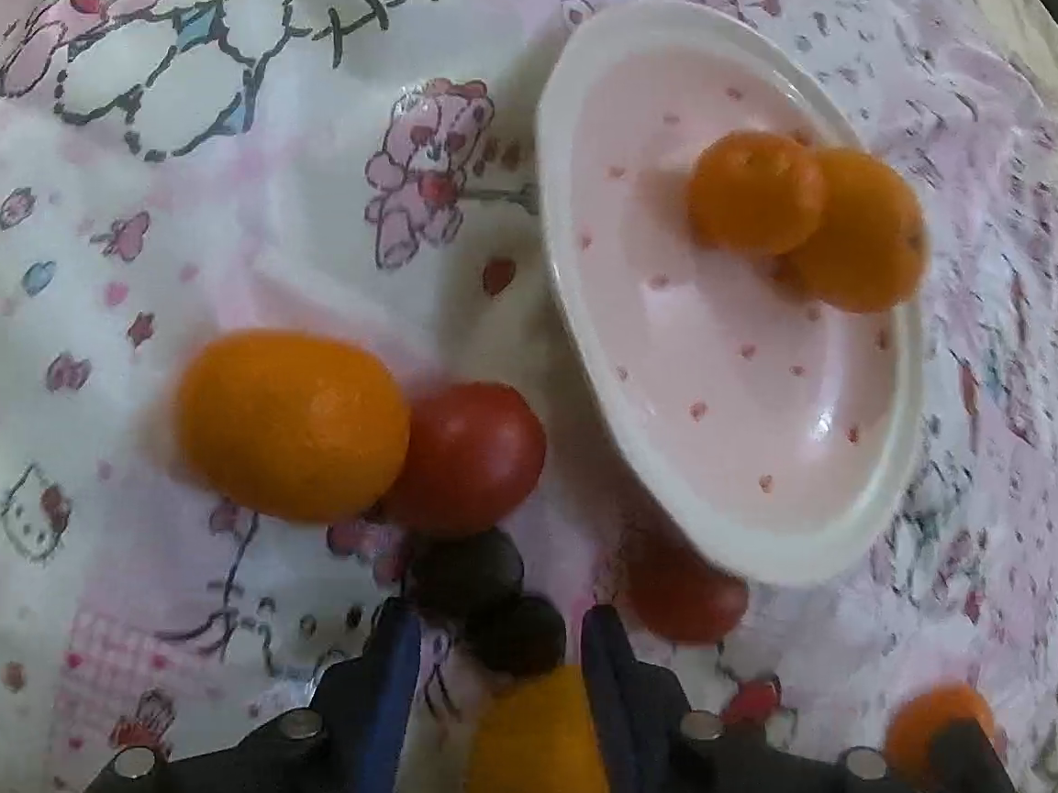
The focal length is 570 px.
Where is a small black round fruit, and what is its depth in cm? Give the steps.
Pixel: (517, 638)
Endpoints: (464, 635), (565, 635)
Size in pixels = 565 - 464 = 101 px
Actual size ≈ 2.6 cm
Depth = focal length × actual size / size in pixels = 570 × 2.6 / 101 = 14.7 cm
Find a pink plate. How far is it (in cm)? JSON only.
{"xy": [767, 414], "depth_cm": 18.0}
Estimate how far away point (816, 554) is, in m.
0.162
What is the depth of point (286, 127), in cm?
10.5
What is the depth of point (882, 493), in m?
0.181
